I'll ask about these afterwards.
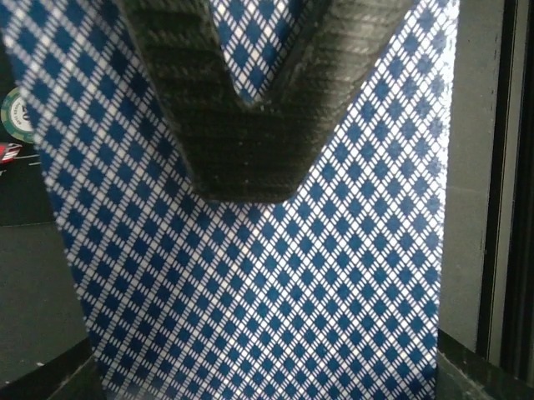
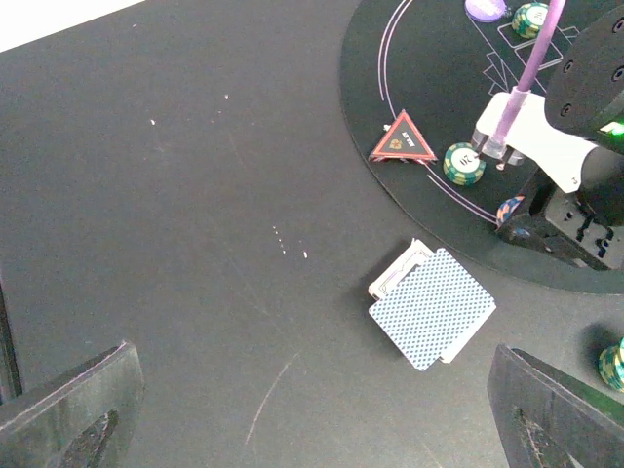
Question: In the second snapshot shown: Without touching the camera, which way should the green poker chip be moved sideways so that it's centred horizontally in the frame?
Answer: left

